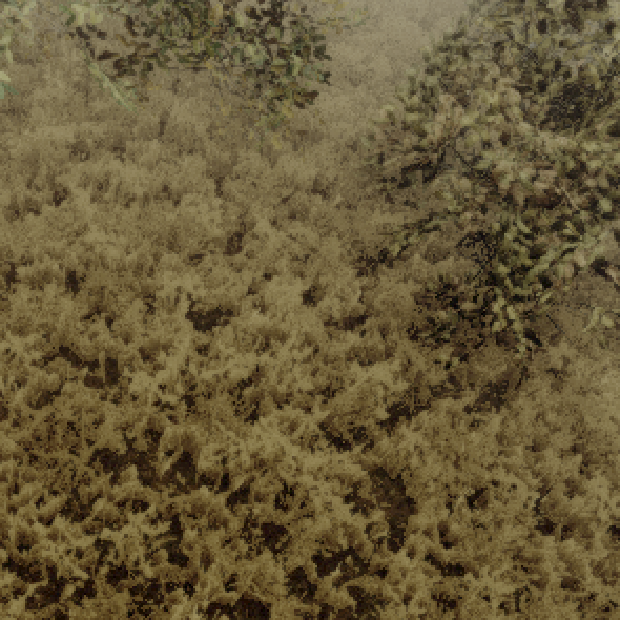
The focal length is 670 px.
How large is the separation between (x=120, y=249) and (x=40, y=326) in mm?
1337

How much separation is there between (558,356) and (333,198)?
3.42m

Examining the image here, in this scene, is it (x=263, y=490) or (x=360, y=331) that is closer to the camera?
(x=263, y=490)

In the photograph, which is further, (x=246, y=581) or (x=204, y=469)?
(x=204, y=469)

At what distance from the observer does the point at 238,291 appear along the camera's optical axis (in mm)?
6928

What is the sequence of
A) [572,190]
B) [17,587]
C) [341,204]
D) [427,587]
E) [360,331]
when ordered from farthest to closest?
[341,204], [360,331], [572,190], [427,587], [17,587]

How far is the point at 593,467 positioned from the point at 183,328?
4.30m

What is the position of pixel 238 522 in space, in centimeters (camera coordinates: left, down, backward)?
(59, 168, -542)

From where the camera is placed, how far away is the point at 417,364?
6784mm

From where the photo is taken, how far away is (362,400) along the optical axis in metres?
6.71

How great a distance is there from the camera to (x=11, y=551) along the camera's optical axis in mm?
4943

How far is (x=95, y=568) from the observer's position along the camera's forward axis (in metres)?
5.20

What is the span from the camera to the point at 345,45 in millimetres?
11110

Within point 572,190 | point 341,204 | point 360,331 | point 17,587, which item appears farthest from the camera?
point 341,204

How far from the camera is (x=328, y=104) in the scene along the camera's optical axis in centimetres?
953

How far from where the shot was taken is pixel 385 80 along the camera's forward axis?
11457 mm

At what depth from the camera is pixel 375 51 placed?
36.6 feet

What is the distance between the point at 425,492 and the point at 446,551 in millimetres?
503

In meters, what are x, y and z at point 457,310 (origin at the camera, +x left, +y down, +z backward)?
(-1.64, -0.02, -7.77)

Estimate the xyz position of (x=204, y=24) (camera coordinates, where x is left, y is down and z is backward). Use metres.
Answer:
(0.80, -2.16, -4.91)

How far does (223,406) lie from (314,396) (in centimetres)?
132

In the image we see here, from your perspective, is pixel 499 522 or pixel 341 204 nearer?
pixel 499 522

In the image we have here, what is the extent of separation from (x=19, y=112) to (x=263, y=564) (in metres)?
6.20
